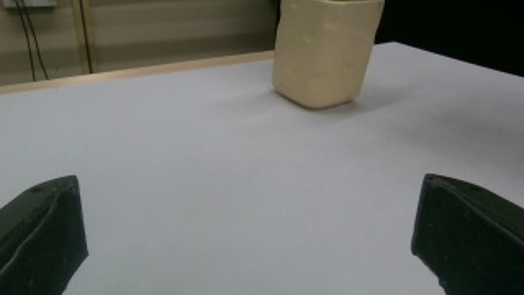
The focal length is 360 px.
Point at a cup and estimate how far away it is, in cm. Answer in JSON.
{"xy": [329, 22], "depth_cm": 32.7}
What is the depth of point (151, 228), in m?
0.220
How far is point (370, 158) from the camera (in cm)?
30.3
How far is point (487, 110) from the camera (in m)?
0.402
